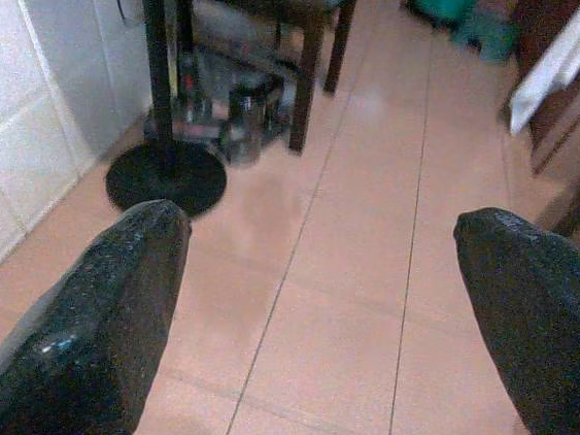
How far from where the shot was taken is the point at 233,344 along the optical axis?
0.827m

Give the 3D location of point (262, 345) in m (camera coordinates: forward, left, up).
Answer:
(0.833, 0.055, -0.253)

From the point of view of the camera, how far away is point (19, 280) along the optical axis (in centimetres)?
83.0

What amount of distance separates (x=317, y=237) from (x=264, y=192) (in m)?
0.184

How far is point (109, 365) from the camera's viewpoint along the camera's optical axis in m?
0.062

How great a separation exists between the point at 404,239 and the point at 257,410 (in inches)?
21.17

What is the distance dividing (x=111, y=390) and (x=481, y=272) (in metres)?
0.075

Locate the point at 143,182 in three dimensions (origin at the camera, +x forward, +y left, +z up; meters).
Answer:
(1.001, 0.346, 0.082)

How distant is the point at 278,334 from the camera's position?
85.3cm

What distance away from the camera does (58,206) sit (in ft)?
3.097

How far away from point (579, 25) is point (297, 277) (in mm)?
1020

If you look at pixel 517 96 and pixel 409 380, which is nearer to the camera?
pixel 409 380

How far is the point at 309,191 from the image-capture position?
3.604ft

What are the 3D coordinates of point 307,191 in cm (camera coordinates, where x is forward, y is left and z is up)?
(109.7, -4.5, 6.9)

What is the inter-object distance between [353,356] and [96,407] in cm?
83.9

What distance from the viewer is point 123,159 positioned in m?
1.033

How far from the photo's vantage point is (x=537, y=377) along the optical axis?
0.238 ft

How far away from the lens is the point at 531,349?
0.241ft

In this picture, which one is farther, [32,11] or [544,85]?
[544,85]

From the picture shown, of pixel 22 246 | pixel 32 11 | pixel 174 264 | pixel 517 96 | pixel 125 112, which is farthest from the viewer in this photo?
pixel 517 96

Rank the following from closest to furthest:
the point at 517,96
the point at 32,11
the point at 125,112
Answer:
1. the point at 32,11
2. the point at 125,112
3. the point at 517,96

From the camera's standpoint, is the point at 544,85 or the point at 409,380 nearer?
the point at 409,380

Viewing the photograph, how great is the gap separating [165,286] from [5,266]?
0.933m
